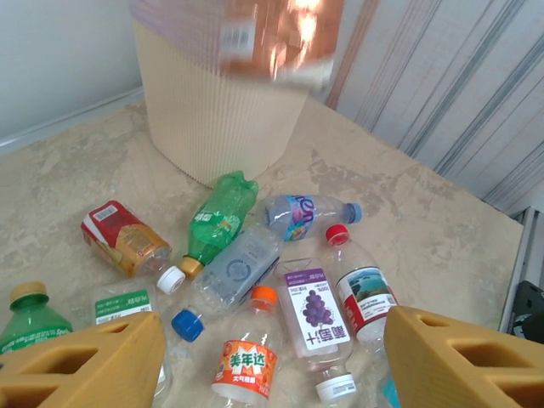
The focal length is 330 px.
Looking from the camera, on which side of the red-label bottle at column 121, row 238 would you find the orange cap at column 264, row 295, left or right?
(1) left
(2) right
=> 2
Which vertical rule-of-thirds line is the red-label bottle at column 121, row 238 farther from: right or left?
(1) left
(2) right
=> 2
